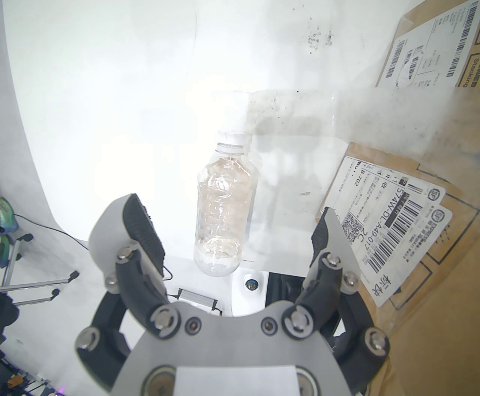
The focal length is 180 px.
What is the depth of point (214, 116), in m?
0.21
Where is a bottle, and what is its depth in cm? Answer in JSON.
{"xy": [225, 183], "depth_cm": 19.7}
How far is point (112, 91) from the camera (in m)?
0.21
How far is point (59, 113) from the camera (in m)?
0.23
